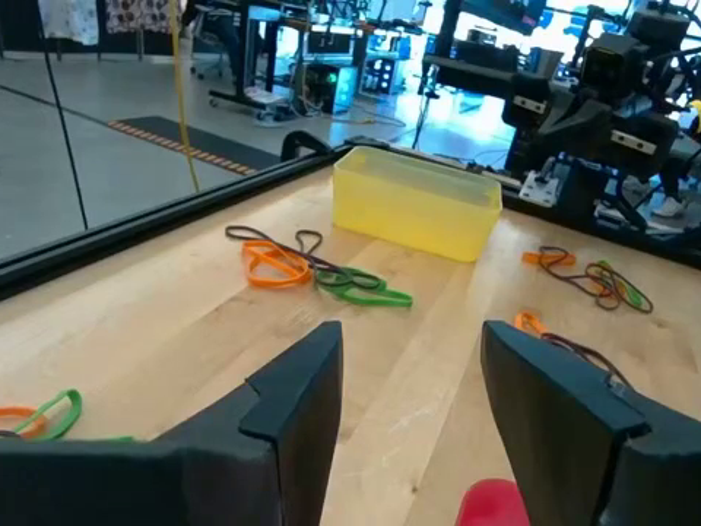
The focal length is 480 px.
Q: What distance lies between the yellow basket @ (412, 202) and the tips of the gripper?
A) 3.4 inches
B) 5.7 inches
C) 15.9 inches
D) 9.5 inches
A: C) 15.9 inches
